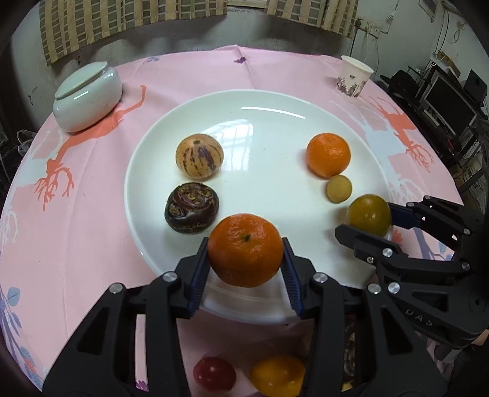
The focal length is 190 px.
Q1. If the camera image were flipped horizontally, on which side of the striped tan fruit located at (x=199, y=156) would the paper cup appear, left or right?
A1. left

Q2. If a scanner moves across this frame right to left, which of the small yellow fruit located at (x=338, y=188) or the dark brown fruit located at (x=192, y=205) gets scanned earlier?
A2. the small yellow fruit

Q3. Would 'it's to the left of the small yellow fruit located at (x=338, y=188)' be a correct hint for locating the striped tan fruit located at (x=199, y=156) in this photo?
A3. yes

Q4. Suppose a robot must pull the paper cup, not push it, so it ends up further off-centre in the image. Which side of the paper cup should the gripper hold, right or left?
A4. right

